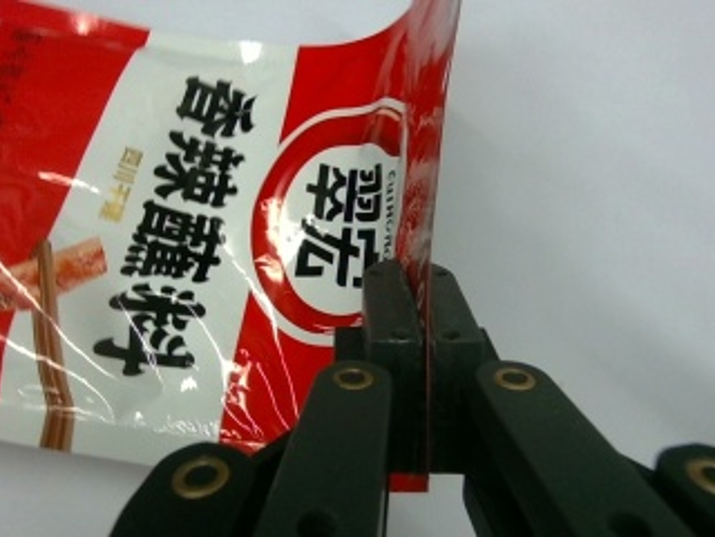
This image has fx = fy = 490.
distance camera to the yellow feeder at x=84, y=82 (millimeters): no yellow feeder visible
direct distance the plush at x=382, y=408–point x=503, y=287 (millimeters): plush not found
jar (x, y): not in frame
Euclidean point x=454, y=222–the red seasoning sachet at x=157, y=213 (millimeters): 96
